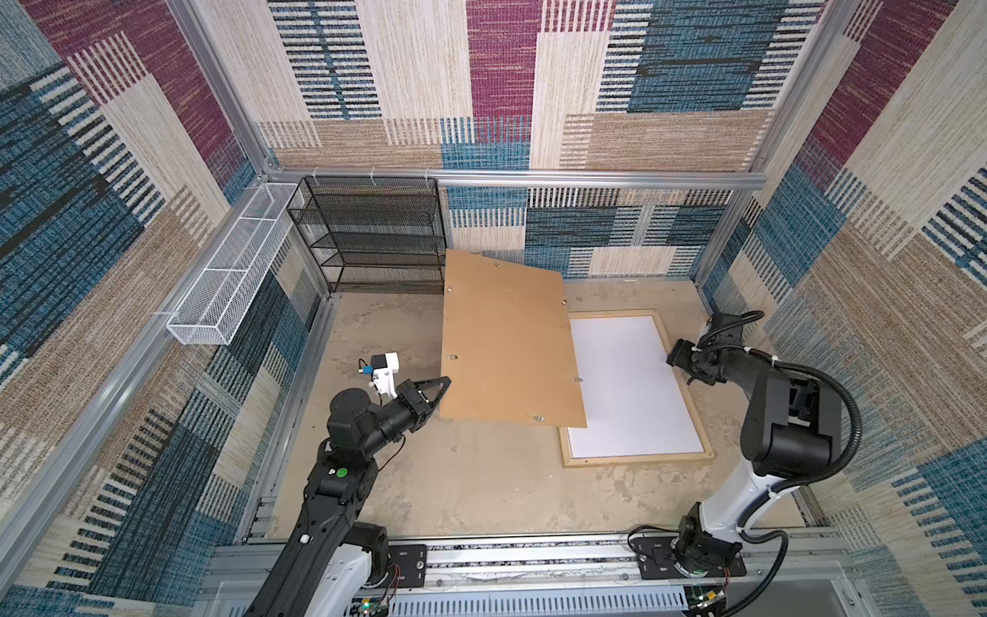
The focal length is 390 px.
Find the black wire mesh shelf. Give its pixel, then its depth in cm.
(350, 221), 108.3 cm
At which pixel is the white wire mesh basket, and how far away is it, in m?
(213, 307), 0.720 m
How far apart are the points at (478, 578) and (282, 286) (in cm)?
84.2
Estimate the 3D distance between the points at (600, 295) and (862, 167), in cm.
63.7
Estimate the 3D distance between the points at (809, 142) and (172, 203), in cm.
124.8
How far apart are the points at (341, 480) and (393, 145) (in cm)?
73.8
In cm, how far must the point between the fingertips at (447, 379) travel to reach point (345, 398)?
20.5
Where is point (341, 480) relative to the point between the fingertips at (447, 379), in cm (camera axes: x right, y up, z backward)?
-12.8, -11.7, 18.0
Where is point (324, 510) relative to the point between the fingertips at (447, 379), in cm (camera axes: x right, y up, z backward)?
-13.8, -14.3, 21.4
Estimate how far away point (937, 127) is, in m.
0.579
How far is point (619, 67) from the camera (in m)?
0.798
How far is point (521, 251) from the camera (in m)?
1.194
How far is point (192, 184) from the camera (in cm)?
73.2
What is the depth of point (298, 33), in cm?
74.2
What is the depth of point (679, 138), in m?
0.926
